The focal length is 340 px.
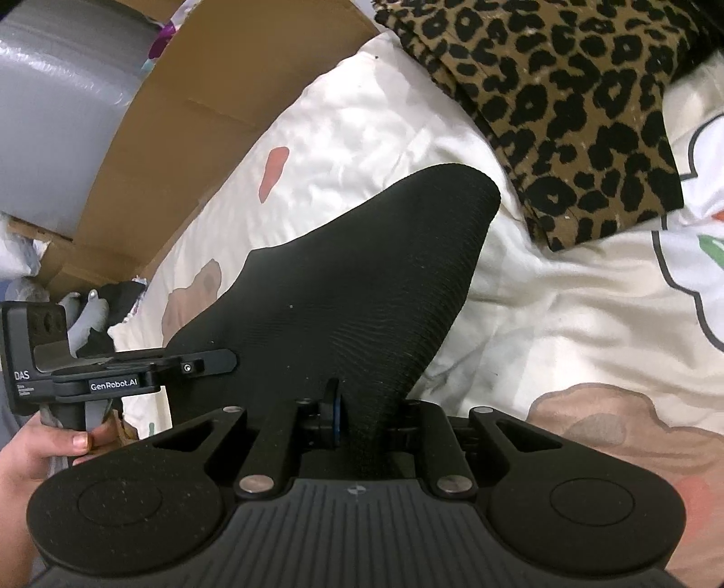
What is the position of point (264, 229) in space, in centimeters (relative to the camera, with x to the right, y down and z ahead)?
(-10.6, -8.8, 35.7)

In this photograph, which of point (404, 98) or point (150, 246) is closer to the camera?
point (404, 98)

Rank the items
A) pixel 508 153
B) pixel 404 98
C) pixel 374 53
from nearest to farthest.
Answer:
pixel 508 153 < pixel 404 98 < pixel 374 53

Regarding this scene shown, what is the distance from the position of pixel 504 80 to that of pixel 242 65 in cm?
35.3

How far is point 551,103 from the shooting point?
0.469 ft

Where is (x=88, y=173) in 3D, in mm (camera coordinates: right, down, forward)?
(-560, -279, 481)

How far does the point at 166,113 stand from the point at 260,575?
550mm

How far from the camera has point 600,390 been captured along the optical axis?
131 mm

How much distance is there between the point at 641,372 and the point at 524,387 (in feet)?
0.212

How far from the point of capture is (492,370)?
0.171 meters

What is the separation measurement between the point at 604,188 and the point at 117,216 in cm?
78.1

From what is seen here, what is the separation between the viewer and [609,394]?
0.128m

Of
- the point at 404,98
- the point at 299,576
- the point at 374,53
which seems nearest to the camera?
the point at 299,576

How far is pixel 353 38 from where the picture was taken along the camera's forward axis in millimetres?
329

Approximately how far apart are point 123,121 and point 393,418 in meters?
0.571

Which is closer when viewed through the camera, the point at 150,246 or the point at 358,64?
the point at 358,64

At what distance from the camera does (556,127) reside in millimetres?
146

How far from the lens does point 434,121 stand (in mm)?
229

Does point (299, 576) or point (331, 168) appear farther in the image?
point (331, 168)

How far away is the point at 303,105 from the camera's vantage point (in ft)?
1.190

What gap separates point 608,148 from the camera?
0.126 m

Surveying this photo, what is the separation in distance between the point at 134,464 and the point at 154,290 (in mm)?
623

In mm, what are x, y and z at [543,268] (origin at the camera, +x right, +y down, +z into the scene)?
(95, -20, 153)
